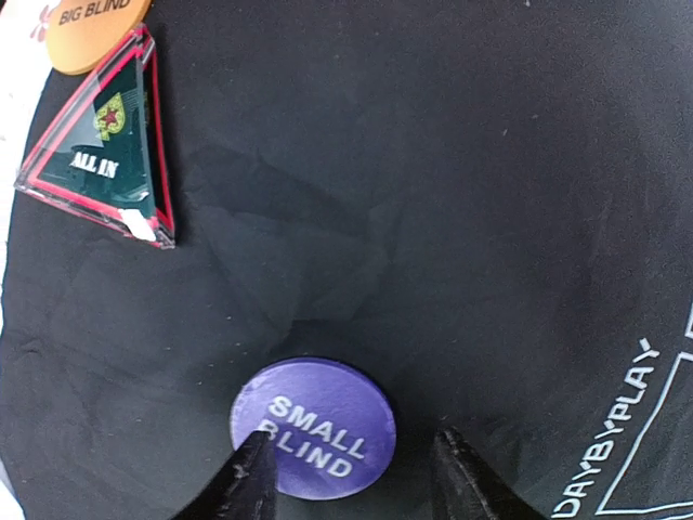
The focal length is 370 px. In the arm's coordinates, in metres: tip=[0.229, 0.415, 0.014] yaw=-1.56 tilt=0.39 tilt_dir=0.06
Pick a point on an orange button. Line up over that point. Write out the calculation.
Orange button: at (85, 27)
Spot straight below the gripper: (353, 446)
Gap right in the image ≈ -0.088 m
Gap up in the image ≈ 0.134 m
Image right, in the arm's axes = (cos(yaw), sin(yaw)) = (cos(-1.56), sin(-1.56)) = (0.011, -1.000)
Image up, in the arm's axes = (-sin(yaw), cos(yaw)) = (1.000, 0.011)
Move = gap right × image right + gap up × image up = -0.088 × (0.011, -1.000) + 0.134 × (1.000, 0.011) = (0.133, 0.089) m
New position = tip + move = (0.229, 0.415) + (0.133, 0.089) = (0.362, 0.504) m
Distance to move = √(0.133² + 0.089²) = 0.160 m
Lined up to begin with (within 0.02 m)? 0.160 ≥ 0.02, so no
